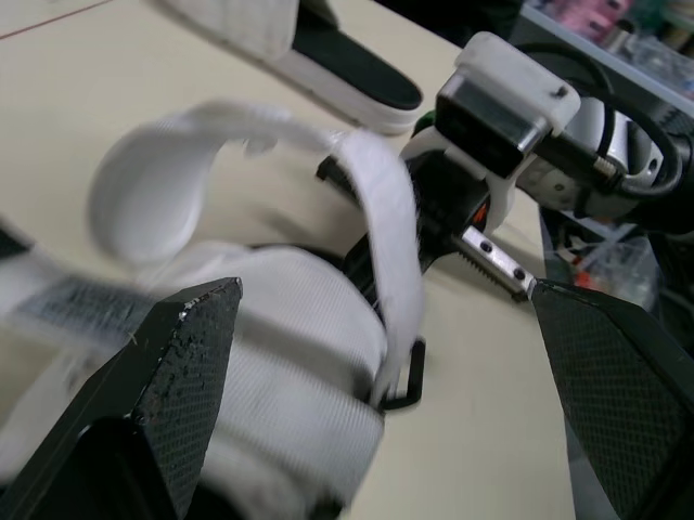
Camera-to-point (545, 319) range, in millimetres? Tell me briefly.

93 mm from the camera.

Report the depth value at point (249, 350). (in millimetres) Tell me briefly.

Close to 117 mm.

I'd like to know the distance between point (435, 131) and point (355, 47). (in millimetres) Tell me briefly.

Roughly 233 mm.

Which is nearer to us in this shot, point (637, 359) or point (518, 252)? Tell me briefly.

Point (637, 359) sits closer.

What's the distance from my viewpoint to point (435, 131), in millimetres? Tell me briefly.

Around 206 mm.

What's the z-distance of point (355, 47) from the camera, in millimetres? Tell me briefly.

Roughly 393 mm from the viewpoint.

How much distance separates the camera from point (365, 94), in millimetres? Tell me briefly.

The camera is 347 mm from point (365, 94).

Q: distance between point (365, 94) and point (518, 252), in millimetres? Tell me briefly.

My estimate is 178 mm.

